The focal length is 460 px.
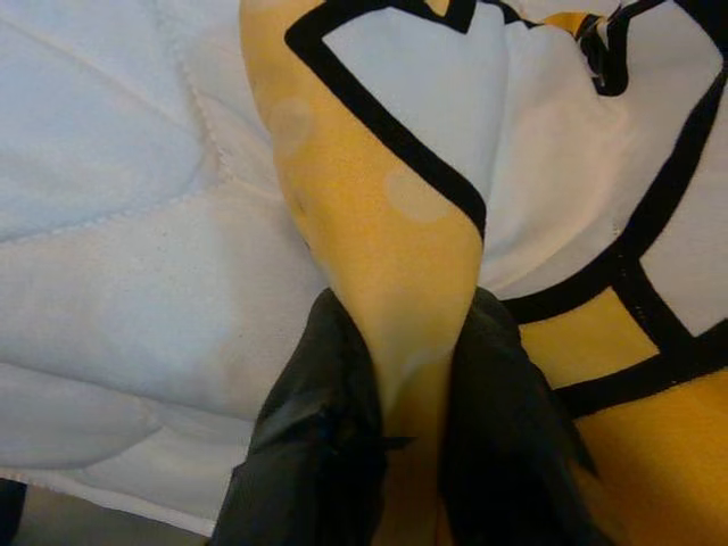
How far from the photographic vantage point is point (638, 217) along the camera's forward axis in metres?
0.096

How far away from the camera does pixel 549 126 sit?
0.104 metres

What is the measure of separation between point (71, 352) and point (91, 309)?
0.45 inches

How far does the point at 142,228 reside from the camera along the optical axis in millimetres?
108

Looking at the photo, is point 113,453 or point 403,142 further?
point 113,453

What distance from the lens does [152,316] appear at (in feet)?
0.336

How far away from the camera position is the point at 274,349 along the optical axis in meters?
0.102

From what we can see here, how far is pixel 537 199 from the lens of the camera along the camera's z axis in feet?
0.326

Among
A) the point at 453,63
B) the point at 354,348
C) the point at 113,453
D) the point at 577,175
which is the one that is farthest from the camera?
the point at 113,453

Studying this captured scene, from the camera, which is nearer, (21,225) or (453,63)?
(453,63)

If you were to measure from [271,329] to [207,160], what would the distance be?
45 mm

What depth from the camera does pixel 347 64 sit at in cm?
7.4

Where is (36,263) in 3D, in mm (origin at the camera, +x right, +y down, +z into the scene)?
(-76, -2, 107)

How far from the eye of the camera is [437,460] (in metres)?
0.067

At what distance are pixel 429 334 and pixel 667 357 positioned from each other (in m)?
0.049

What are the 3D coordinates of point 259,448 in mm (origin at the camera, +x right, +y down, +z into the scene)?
(-14, 24, 61)

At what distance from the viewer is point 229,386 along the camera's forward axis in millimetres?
102

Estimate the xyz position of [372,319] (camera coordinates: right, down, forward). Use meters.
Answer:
(0.001, 0.007, 0.064)

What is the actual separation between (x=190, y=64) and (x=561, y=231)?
9.9 cm

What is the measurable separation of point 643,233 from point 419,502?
0.229ft

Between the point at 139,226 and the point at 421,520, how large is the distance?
87 mm

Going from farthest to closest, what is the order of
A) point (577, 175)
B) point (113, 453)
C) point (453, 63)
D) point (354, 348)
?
point (113, 453) → point (577, 175) → point (453, 63) → point (354, 348)

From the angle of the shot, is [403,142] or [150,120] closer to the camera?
[403,142]
